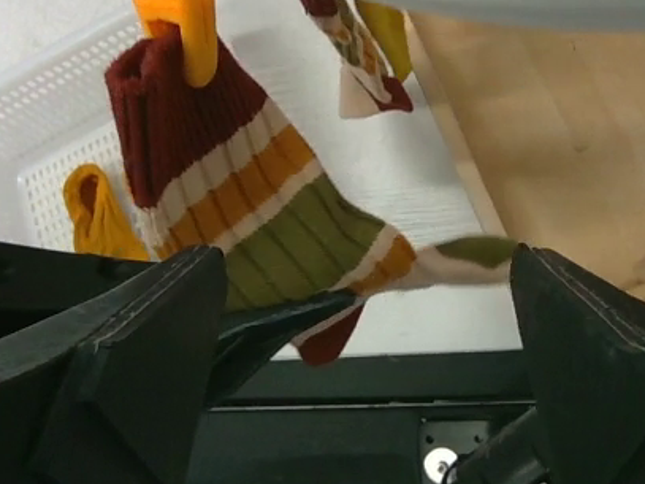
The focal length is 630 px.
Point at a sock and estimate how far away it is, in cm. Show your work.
Position in the image: (103, 230)
Endpoints: (74, 234), (121, 208)
Size in pixels = √((121 − 74)² + (234 − 208)²) = 54 px
Actual size ≈ 5.2 cm
Distance = focal length × actual size ÷ size in pixels = 630 × 5.2 ÷ 54 = 60.7 cm
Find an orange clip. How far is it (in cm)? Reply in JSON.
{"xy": [162, 3], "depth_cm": 15.9}
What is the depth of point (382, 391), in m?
0.547
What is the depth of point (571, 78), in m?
0.547
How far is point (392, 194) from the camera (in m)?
0.573
